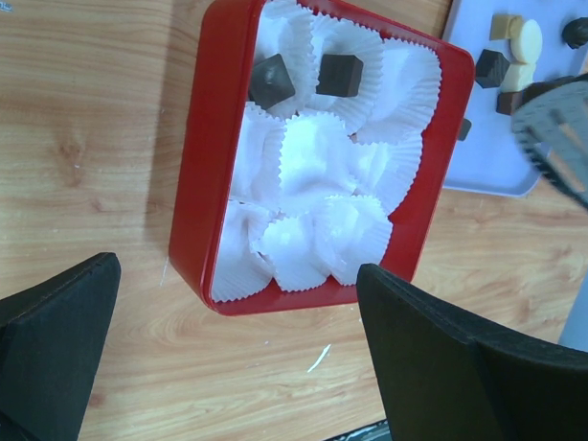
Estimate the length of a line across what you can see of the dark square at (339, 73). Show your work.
Actual size: about 2.6 cm
Edge pixels: (336, 96), (343, 55)
Apparent size = sqrt((343 - 336)^2 + (96 - 55)^2) = 42 px
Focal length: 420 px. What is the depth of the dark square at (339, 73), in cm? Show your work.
Distance = focal length * actual size / apparent size = 420 * 2.6 / 42 = 26.0 cm
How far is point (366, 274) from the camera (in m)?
0.14
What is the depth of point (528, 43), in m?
0.37
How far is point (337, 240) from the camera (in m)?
0.32
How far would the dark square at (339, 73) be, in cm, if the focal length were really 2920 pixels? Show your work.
Distance = focal length * actual size / apparent size = 2920 * 2.6 / 42 = 180.8 cm
